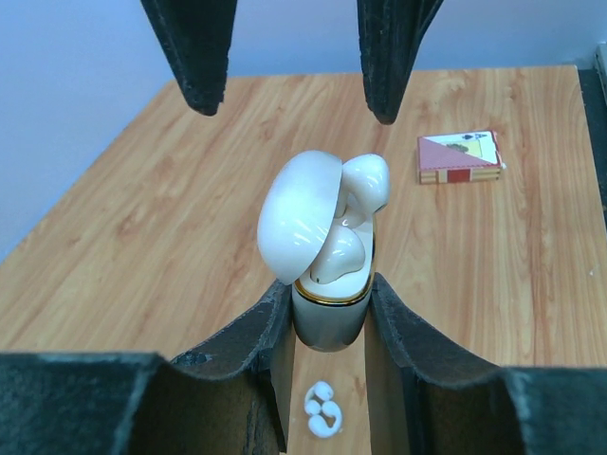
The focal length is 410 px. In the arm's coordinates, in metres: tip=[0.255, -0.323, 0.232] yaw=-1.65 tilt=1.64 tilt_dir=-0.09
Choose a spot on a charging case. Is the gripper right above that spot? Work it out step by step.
Charging case: pixel (297, 215)
Going straight down, the gripper lands at: (332, 279)
Gap right in the image ≈ 0.002 m
Gap up in the image ≈ -0.018 m, after correcting for the viewing angle (in raw pixels, the point is above the landing spot)
Image right, in the arm's axes = (cos(yaw), sin(yaw)) = (cos(-1.65), sin(-1.65)) = (-0.079, -0.997)
Image up, in the arm's axes = (-sin(yaw), cos(yaw)) = (0.997, -0.079)
Move = gap right * image right + gap up * image up = 0.002 * (-0.079, -0.997) + (-0.018) * (0.997, -0.079) = (-0.018, -0.001) m
Goal = tip + move = (0.255, -0.323) + (-0.018, -0.001) = (0.237, -0.324) m
Length of the move = sqrt((-0.018)^2 + (-0.001)^2) = 0.018 m
Lined up (within 0.02 m)? 0.018 < 0.02, so yes
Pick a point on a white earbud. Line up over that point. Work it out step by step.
White earbud: pixel (339, 261)
Going straight down, the gripper lands at: (332, 279)
Gap right in the image ≈ 0.011 m
Gap up in the image ≈ -0.023 m, after correcting for the viewing angle (in raw pixels, the point is above the landing spot)
Image right, in the arm's axes = (cos(yaw), sin(yaw)) = (cos(-1.65), sin(-1.65)) = (-0.079, -0.997)
Image up, in the arm's axes = (-sin(yaw), cos(yaw)) = (0.997, -0.079)
Move = gap right * image right + gap up * image up = 0.011 * (-0.079, -0.997) + (-0.023) * (0.997, -0.079) = (-0.024, -0.009) m
Goal = tip + move = (0.255, -0.323) + (-0.024, -0.009) = (0.231, -0.332) m
Length of the move = sqrt((-0.024)^2 + (-0.009)^2) = 0.026 m
Lined up to begin with (within 0.02 m)? 0.026 >= 0.02, so no
